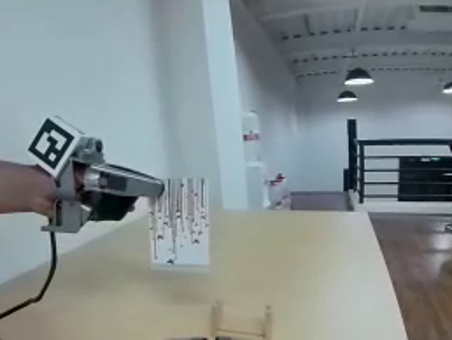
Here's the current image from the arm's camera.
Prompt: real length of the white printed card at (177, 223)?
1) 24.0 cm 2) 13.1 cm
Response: 2)

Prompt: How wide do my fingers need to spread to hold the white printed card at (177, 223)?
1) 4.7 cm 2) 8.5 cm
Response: 2)

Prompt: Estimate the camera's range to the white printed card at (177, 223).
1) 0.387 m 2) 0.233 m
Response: 1)

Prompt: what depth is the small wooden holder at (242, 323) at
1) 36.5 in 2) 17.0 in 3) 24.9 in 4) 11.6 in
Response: 2)

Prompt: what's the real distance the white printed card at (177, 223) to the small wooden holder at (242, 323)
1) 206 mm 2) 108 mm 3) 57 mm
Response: 1)

